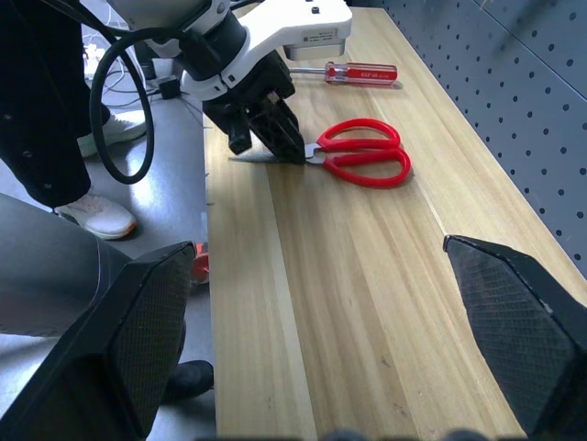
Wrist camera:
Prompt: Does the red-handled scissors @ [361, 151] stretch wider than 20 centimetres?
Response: no

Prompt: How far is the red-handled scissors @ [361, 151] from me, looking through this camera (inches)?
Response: Looks like 13.7 inches.

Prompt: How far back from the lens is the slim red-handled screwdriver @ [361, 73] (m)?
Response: The slim red-handled screwdriver @ [361, 73] sits about 0.419 metres away.

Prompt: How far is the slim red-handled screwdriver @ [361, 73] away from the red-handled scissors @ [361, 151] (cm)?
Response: ~12.7 centimetres

